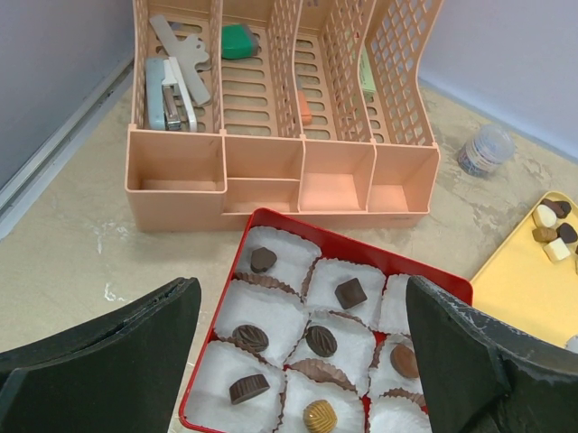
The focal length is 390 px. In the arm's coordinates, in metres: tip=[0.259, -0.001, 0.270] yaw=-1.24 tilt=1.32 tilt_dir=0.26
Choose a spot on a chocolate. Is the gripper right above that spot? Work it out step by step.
Chocolate: pixel (250, 385)
Where the gripper would land: (236, 365)
Gap right in the image ≈ 0.013 m
Gap up in the image ≈ -0.017 m
Image right, in the arm's axes = (cos(yaw), sin(yaw)) = (cos(-1.24), sin(-1.24)) = (0.325, -0.946)
Image up, in the arm's axes = (-sin(yaw), cos(yaw)) = (0.946, 0.325)
Move = gap right × image right + gap up × image up = 0.013 × (0.325, -0.946) + (-0.017) × (0.946, 0.325) = (-0.012, -0.018) m
New position = tip + move = (0.259, -0.001) + (-0.012, -0.018) = (0.247, -0.019) m
Length of the move = √((-0.012)² + (-0.018)²) = 0.022 m
Lined up (within 0.02 m)? 0.022 ≥ 0.02, so no
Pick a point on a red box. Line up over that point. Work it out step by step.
Red box: pixel (343, 248)
Where the gripper would land: (236, 365)
Gap right in the image ≈ 0.098 m
Gap up in the image ≈ 0.119 m
Image right, in the arm's axes = (cos(yaw), sin(yaw)) = (cos(-1.24), sin(-1.24)) = (0.325, -0.946)
Image up, in the arm's axes = (-sin(yaw), cos(yaw)) = (0.946, 0.325)
Move = gap right × image right + gap up × image up = 0.098 × (0.325, -0.946) + 0.119 × (0.946, 0.325) = (0.144, -0.054) m
New position = tip + move = (0.259, -0.001) + (0.144, -0.054) = (0.403, -0.055) m
Length of the move = √(0.144² + (-0.054)²) = 0.154 m
Lined up before moving (within 0.02 m)? 0.154 ≥ 0.02, so no
